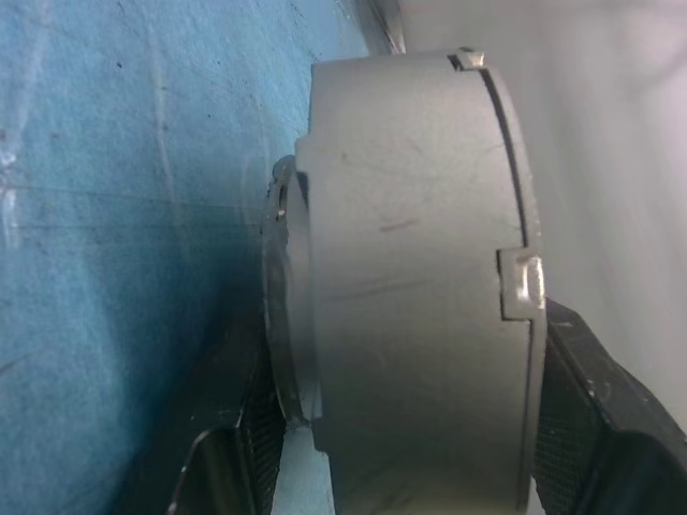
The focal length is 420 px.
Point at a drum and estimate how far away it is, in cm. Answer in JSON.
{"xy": [407, 268], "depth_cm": 5.7}
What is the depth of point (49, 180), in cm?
6.4
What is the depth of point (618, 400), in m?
0.061
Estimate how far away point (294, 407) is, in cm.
7.3
